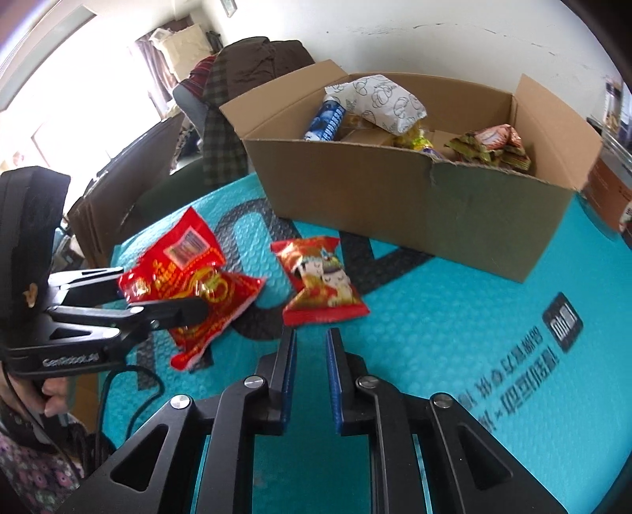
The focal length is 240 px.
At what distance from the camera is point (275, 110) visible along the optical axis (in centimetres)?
18.6

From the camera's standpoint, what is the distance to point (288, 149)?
0.145m

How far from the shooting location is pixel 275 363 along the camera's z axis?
9.0 centimetres

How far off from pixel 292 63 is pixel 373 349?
2.692 ft

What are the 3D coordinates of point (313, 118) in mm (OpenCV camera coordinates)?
(2, -159, 221)

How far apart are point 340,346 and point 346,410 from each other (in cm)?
3.6

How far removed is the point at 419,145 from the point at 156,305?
0.268 m

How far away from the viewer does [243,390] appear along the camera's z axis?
0.234ft

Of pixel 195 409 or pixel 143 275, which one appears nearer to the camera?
pixel 195 409

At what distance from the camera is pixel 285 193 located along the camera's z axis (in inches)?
7.51

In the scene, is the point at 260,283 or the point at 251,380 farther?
the point at 260,283

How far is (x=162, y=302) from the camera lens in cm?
12.1

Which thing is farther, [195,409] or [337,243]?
[337,243]

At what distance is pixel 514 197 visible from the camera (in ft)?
0.289

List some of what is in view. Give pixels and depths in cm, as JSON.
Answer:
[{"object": "small red snack packet", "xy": [322, 283], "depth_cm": 14.3}, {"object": "teal mat", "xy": [454, 356], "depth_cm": 11.9}, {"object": "open cardboard box", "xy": [415, 198], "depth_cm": 12.6}]

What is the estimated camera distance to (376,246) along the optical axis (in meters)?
0.180

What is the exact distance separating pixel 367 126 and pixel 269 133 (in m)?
0.109

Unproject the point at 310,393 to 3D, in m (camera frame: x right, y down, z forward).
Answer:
(-0.001, 0.072, 0.130)
